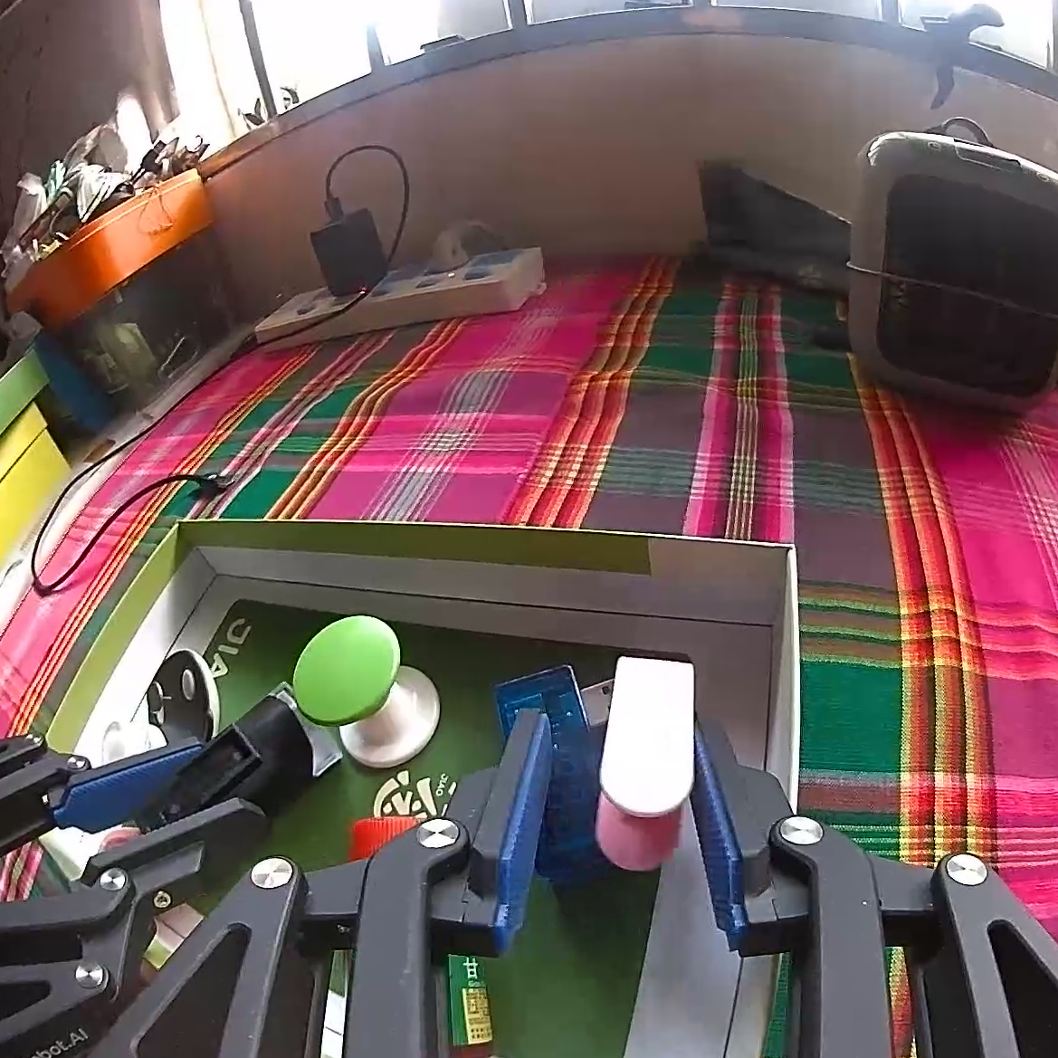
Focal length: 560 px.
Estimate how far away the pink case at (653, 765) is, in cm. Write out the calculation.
Real size ≈ 1.7 cm
Opposite edges: (601, 761), (693, 768)
Size in pixels = √((693 − 601)² + (768 − 761)²) = 92 px
Depth = focal length × real size / size in pixels = 560 × 1.7 / 92 = 10.3 cm
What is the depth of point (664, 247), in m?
0.386
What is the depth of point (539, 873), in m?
0.116
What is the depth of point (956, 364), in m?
0.214
